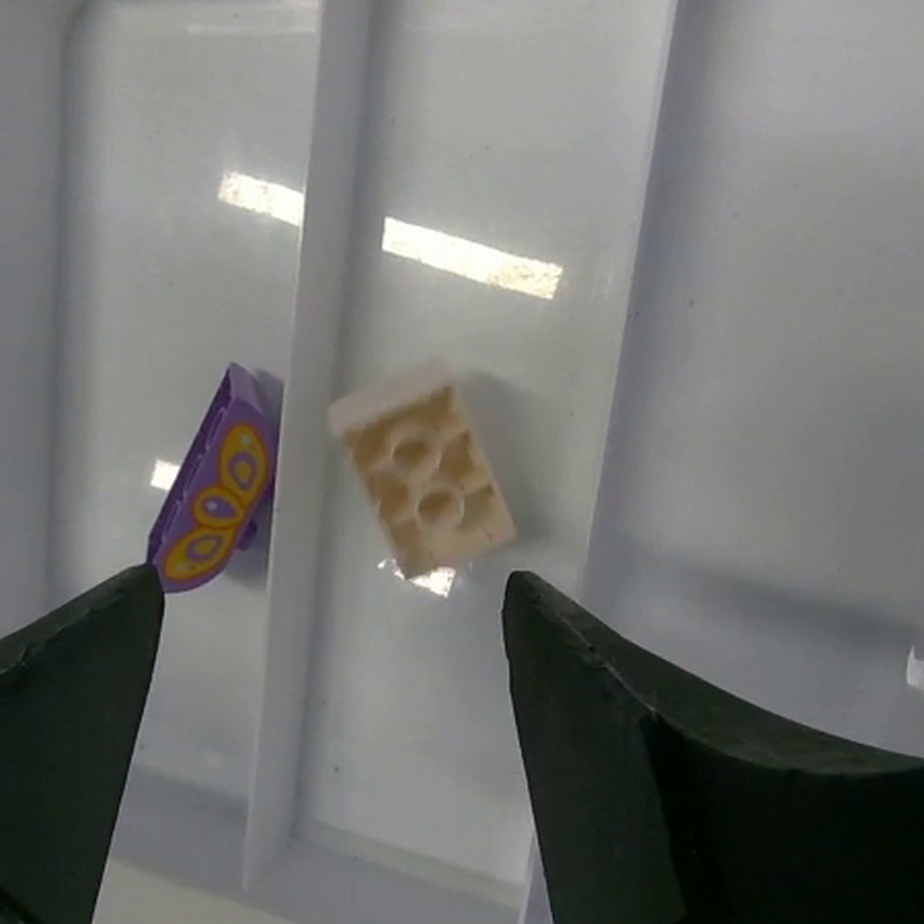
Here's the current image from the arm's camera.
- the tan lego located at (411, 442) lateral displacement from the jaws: Right by 0.02m.
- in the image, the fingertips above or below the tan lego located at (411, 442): Below.
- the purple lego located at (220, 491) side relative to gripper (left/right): Left.
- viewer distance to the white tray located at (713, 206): 0.19m.
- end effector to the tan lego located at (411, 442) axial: 0.06m.
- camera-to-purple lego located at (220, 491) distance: 0.22m.
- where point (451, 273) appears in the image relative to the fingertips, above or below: Above.
